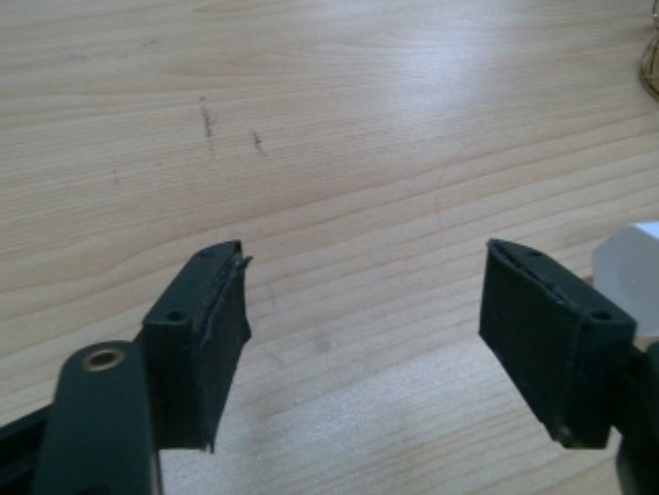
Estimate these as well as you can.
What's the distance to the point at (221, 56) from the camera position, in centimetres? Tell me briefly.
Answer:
The estimated depth of the point at (221, 56) from the camera is 24.3 cm.
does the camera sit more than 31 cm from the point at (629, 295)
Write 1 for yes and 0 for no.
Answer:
0
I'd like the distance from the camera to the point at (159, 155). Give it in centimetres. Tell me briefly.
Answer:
Along the camera's viewing axis, the point at (159, 155) is 20.2 cm out.
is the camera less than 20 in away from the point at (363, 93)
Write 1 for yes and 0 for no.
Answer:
1
